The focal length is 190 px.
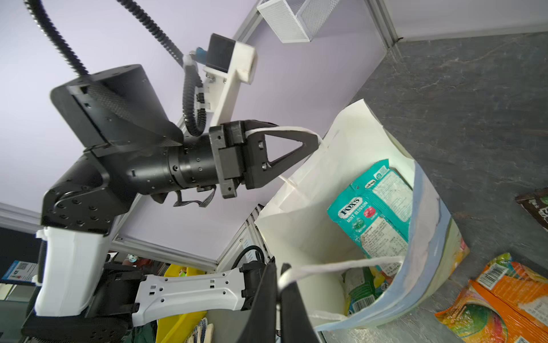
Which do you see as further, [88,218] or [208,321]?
[208,321]

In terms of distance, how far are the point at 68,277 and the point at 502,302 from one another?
0.520 metres

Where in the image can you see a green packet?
(360, 285)

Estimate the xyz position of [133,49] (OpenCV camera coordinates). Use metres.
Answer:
(-0.326, -0.248, 0.437)

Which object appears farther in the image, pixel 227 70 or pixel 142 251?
pixel 142 251

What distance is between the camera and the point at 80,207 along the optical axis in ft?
0.596

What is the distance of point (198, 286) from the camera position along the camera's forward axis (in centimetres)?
38.0

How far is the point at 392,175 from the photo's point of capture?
9.12 inches

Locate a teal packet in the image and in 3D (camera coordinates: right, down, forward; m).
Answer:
(373, 213), at (0.124, 0.055, 0.242)

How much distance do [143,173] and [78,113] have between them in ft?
0.212

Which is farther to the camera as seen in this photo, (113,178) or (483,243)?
(483,243)

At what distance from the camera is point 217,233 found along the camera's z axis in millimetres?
739

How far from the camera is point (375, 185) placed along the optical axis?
0.787 ft

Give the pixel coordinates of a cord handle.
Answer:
[341, 264]

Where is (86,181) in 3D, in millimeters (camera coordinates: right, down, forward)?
(-178, 13, 181)

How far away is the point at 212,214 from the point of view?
69.6 cm

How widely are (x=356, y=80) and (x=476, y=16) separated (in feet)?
0.971

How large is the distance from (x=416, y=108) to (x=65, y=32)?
0.791 meters

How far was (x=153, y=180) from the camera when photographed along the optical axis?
19.4 centimetres

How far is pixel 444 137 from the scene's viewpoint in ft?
1.318
